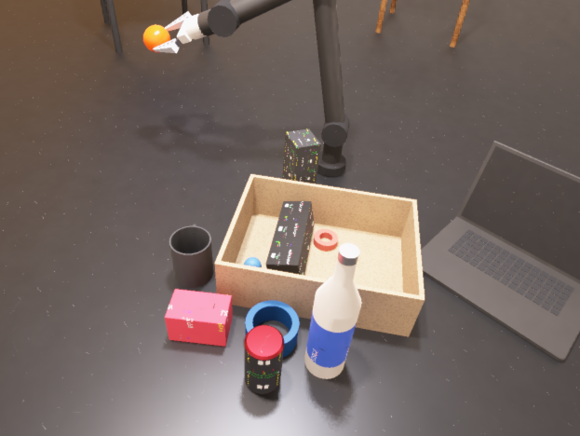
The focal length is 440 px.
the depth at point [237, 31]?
213.2 cm
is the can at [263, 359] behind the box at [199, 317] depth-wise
Nope
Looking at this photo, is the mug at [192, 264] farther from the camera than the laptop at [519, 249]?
Nope
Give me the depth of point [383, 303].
83.0 cm
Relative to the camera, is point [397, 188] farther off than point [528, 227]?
Yep
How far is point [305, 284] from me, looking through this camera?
83.2 cm
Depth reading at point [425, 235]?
111.6 cm
